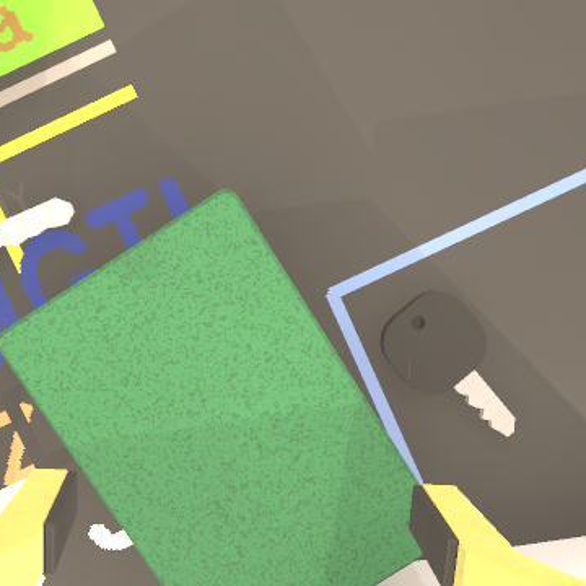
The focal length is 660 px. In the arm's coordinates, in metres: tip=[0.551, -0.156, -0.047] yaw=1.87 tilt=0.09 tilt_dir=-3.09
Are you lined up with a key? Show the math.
Key: pixel (443, 354)
Where the gripper would land: (235, 451)
Offset right in the image ≈ 0.060 m
Offset up in the image ≈ 0.022 m
Image right, in the arm's axes = (cos(yaw), sin(yaw)) = (cos(1.87), sin(1.87)) = (-0.295, 0.956)
Image up, in the arm's axes = (-sin(yaw), cos(yaw)) = (-0.956, -0.295)
Move = offset right * image right + offset up * image up = 0.060 * (-0.295, 0.956) + 0.022 * (-0.956, -0.295) = (-0.039, 0.051) m
Goal = tip + move = (0.551, -0.156) + (-0.039, 0.051) = (0.512, -0.105) m
Length of the move = sqrt((-0.039)^2 + 0.051^2) = 0.064 m
Lined up (within 0.02 m)? 0.064 >= 0.02, so no
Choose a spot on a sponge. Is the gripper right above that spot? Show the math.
Sponge: pixel (217, 414)
Where the gripper would land: (235, 451)
Offset right in the image ≈ -0.004 m
Offset up in the image ≈ 0.010 m
Image right, in the arm's axes = (cos(yaw), sin(yaw)) = (cos(1.87), sin(1.87)) = (-0.295, 0.956)
Image up, in the arm's axes = (-sin(yaw), cos(yaw)) = (-0.956, -0.295)
Move = offset right * image right + offset up * image up = -0.004 * (-0.295, 0.956) + 0.010 * (-0.956, -0.295) = (-0.008, -0.007) m
Goal = tip + move = (0.551, -0.156) + (-0.008, -0.007) = (0.543, -0.163) m
Length of the move = sqrt((-0.008)^2 + (-0.007)^2) = 0.011 m
Lined up (within 0.02 m)? 0.011 < 0.02, so yes
